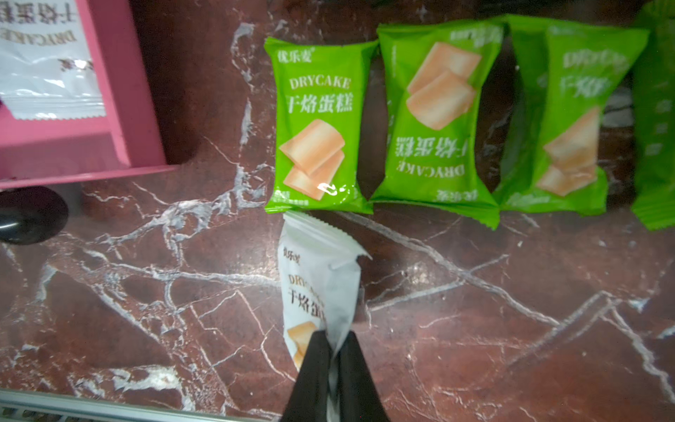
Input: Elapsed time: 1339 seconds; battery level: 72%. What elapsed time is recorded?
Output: 1339 seconds
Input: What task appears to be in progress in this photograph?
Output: The gripper appears to be handling a white snack packet beside a pink container.
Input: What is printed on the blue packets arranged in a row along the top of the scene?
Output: The packets in that row are green rather than blue, and they are printed with the word "DRYCAKE" and Chinese characters.
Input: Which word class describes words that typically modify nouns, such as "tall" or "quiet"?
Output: Adjectives
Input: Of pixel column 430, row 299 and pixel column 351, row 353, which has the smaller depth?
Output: pixel column 351, row 353
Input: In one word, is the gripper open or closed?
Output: Closed
